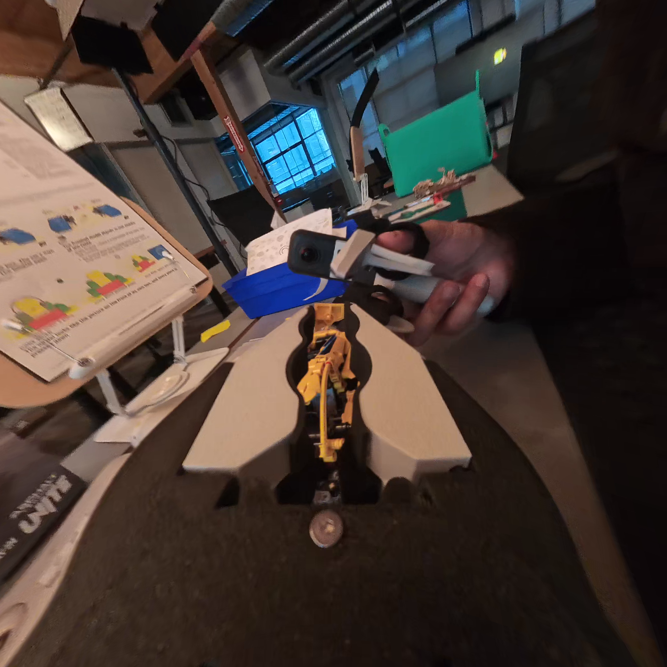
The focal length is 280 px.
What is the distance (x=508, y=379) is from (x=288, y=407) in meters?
0.23

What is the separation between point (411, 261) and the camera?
0.18 meters

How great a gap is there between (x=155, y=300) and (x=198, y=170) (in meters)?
5.59

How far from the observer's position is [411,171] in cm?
125.0

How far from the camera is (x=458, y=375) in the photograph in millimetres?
268

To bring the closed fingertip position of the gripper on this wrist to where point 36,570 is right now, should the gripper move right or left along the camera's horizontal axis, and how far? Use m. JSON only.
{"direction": "left", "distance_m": 0.285}

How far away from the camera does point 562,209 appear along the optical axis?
0.25 m

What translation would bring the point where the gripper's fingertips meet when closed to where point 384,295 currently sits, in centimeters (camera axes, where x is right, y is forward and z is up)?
(4.1, 7.2, 1.6)

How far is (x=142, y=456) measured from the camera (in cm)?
6.5

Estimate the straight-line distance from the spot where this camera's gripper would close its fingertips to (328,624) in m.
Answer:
0.13

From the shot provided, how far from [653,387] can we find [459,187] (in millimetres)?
1019

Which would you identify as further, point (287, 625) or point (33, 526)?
point (33, 526)

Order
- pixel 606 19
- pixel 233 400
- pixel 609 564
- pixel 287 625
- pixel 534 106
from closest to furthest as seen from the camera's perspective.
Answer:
pixel 287 625 → pixel 233 400 → pixel 609 564 → pixel 606 19 → pixel 534 106

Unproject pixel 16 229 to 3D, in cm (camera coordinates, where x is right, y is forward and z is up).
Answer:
(-42.3, 37.4, 13.9)

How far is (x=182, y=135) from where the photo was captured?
4644 mm

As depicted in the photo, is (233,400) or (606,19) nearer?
(233,400)

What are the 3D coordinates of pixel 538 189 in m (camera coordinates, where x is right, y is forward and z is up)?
(0.739, 1.010, 0.519)

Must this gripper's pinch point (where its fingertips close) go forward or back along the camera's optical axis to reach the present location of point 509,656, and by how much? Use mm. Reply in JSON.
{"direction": "back", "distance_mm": 115}

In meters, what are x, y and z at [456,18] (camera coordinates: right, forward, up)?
(2.135, 4.838, 5.451)

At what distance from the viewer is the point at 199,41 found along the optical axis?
341.1 centimetres

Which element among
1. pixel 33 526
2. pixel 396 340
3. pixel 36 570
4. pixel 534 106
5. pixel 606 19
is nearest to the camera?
pixel 396 340

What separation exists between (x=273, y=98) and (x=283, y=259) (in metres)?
5.78

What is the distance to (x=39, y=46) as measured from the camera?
9.573 feet

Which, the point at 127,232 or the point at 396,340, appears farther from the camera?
the point at 127,232

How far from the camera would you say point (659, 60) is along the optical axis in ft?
0.57

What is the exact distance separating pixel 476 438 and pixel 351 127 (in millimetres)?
1600

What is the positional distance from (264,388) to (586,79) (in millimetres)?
1372
